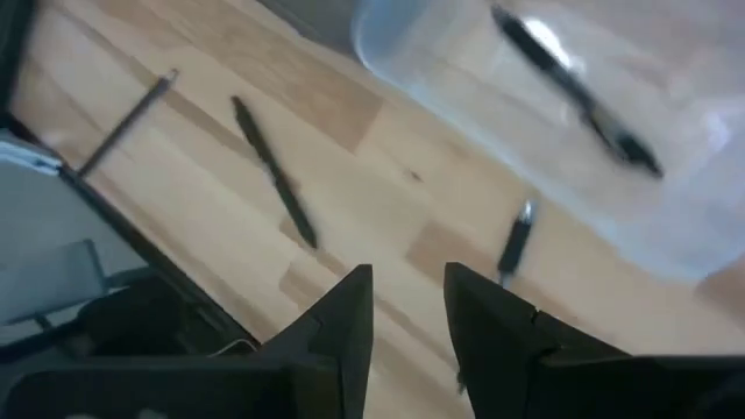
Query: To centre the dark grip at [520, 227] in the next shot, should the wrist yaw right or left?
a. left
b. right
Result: b
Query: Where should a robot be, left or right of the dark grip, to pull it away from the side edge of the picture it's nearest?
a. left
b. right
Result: a
